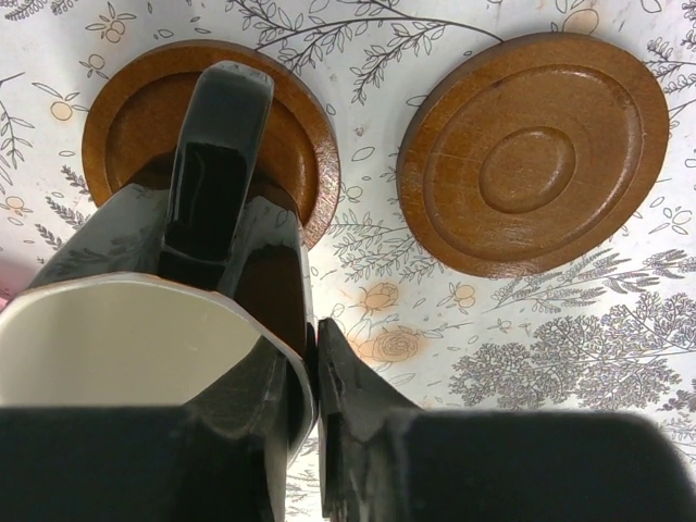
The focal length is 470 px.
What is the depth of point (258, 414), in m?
0.079
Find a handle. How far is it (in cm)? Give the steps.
Location: (233, 92)
Endpoints: (182, 282), (239, 64)
Size in the image = √((239 − 182)² + (282 − 64)²) = 225 px
Actual size ≈ 4.8 cm
Depth = focal length × actual size ÷ size in the image = 470 × 4.8 ÷ 225 = 10.0 cm
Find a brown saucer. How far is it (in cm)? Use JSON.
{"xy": [534, 144], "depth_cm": 19.5}
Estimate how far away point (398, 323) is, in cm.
26.4
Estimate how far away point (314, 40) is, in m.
0.177
